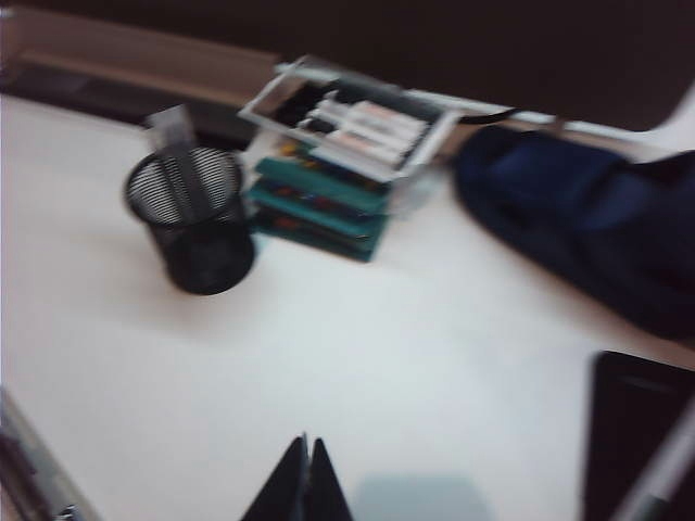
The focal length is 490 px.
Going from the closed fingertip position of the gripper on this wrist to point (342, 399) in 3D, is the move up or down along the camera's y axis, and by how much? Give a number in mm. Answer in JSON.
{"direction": "down", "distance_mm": 72}

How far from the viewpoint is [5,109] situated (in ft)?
1.919

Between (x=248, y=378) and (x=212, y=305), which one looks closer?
(x=248, y=378)

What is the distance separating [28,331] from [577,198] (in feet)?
1.543

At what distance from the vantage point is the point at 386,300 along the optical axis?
1.423 feet

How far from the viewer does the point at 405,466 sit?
35.7cm

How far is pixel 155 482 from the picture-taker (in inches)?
13.84

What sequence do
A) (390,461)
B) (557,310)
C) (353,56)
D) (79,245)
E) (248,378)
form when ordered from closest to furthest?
(390,461) < (248,378) < (557,310) < (79,245) < (353,56)

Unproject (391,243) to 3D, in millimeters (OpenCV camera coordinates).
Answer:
(36, -15, 468)

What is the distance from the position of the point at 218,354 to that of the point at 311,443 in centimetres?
10.6

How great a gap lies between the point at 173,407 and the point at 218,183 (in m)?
0.178

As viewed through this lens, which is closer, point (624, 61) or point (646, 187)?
point (646, 187)

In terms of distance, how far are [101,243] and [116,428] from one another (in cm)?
18.3

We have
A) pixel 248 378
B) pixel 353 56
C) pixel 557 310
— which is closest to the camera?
pixel 248 378

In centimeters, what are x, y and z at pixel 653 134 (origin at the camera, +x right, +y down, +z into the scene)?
(33.4, -13.9, 55.3)

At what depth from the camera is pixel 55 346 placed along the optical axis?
411mm

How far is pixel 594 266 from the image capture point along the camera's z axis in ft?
1.331

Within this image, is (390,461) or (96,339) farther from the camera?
(96,339)

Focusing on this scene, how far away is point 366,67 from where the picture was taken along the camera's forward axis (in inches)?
21.89

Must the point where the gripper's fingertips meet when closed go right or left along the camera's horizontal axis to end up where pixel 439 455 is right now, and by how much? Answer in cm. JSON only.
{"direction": "right", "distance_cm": 7.1}

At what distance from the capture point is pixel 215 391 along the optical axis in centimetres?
38.8

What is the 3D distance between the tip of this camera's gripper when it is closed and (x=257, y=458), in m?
0.292

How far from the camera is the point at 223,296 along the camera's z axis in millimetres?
436

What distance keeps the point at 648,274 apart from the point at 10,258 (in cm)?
55.0

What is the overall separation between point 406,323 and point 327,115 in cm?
20.5

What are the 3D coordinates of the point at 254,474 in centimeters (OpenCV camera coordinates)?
(-7.1, 15.4, 35.4)

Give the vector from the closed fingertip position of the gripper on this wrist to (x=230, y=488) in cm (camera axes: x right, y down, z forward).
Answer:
(-7.7, 12.5, 25.3)
